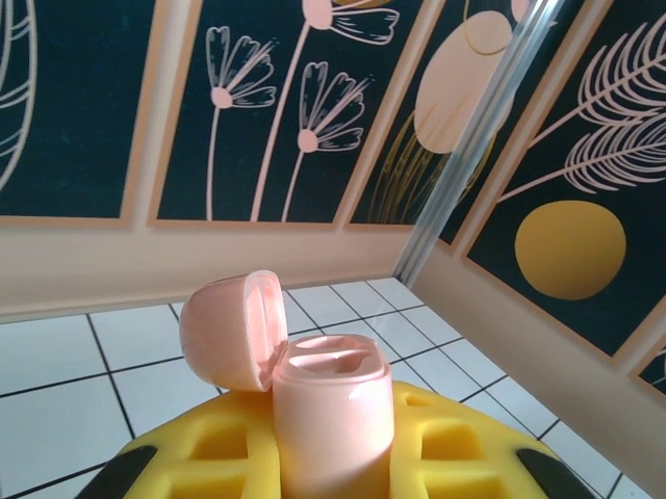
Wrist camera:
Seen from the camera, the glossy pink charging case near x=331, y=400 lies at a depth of 62 mm.
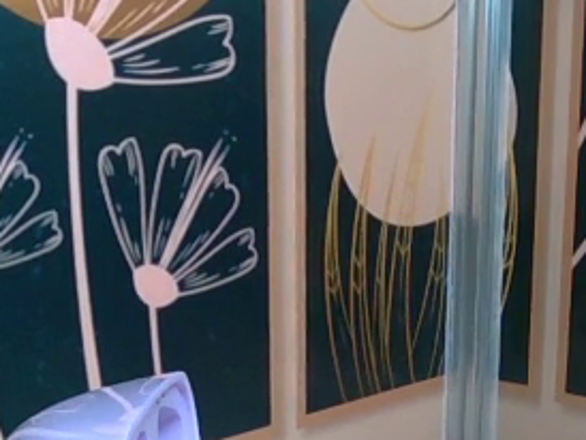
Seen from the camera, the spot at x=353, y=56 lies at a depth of 772 mm.
